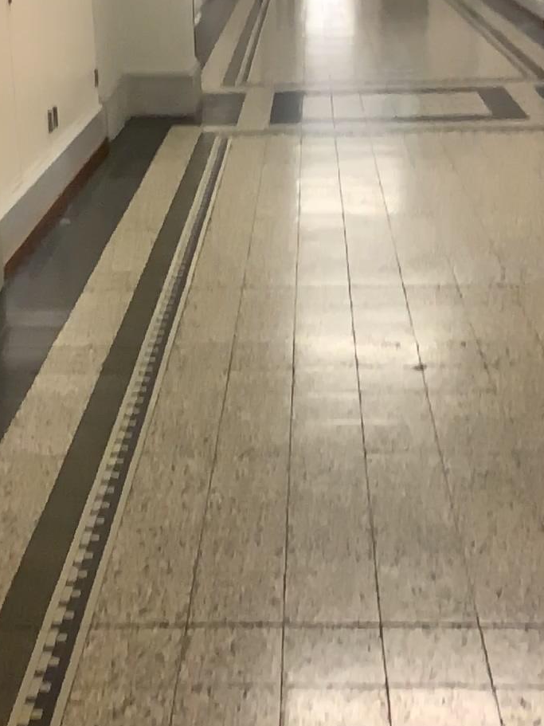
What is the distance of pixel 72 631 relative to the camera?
2707 mm

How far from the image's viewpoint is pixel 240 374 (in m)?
4.06

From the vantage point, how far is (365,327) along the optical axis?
443cm

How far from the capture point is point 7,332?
445 centimetres

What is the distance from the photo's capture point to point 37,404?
3.87 meters

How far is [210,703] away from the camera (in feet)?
8.10

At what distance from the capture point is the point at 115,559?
2.99 meters

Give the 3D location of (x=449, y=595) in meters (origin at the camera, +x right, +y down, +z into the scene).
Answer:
(0.39, 0.50, 2.81)

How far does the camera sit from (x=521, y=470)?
3380 mm

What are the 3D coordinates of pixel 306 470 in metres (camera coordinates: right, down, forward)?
(0.09, 0.28, 3.42)

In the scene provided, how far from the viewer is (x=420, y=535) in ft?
10.1
